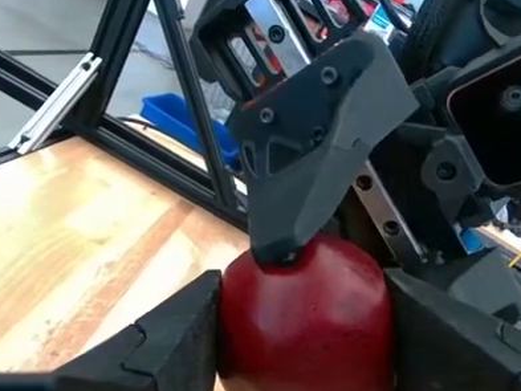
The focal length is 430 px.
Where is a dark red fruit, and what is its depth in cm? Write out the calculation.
Pixel: (306, 330)
Edge pixels: (220, 333), (393, 333)
Span in pixels = 393 - 220 = 173 px
True span ~ 3.7 cm
Depth = focal length * true span / span in pixels = 430 * 3.7 / 173 = 9.2 cm
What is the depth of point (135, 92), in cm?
297.1
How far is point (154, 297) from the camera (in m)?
0.392
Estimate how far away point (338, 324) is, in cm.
8.6
